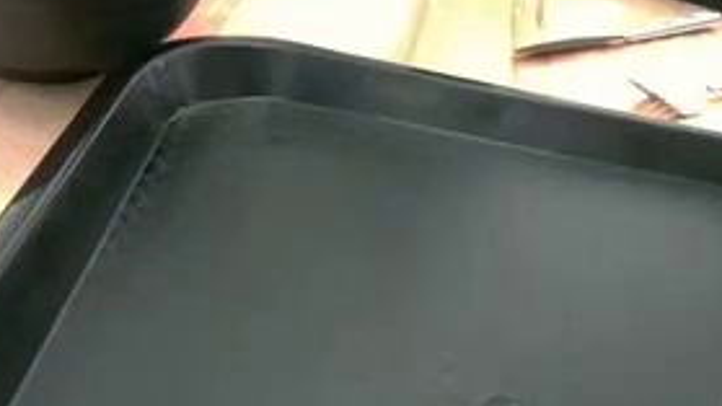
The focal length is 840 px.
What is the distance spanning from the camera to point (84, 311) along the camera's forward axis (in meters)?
0.291

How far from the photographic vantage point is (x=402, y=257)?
33.6 cm

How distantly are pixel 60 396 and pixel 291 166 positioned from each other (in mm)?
150

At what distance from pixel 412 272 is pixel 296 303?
0.160 ft

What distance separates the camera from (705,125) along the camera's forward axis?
516mm

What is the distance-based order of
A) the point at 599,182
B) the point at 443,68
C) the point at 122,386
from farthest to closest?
the point at 443,68 → the point at 599,182 → the point at 122,386

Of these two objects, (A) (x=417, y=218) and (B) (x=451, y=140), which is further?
(B) (x=451, y=140)

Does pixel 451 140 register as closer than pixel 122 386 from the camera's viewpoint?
No

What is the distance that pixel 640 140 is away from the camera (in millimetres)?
436

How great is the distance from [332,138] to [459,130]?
6.9 centimetres

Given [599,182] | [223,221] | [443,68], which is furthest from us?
[443,68]

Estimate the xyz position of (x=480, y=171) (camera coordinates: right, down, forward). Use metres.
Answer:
(0.058, -0.015, 0.405)

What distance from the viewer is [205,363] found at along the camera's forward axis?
27.8cm

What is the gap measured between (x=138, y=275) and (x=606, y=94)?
1.095ft

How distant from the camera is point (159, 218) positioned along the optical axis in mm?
336

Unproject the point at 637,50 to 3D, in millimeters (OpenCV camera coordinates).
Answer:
(205, -115, 610)

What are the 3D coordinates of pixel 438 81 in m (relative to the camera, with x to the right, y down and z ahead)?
(0.041, -0.061, 0.434)

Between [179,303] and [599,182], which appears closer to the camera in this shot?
[179,303]

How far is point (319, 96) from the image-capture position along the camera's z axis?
0.429 metres

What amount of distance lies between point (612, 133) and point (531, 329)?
0.168 meters

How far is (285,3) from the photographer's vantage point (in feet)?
1.856

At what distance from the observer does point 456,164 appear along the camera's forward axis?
0.408 metres

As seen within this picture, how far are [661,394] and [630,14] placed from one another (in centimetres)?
46.1
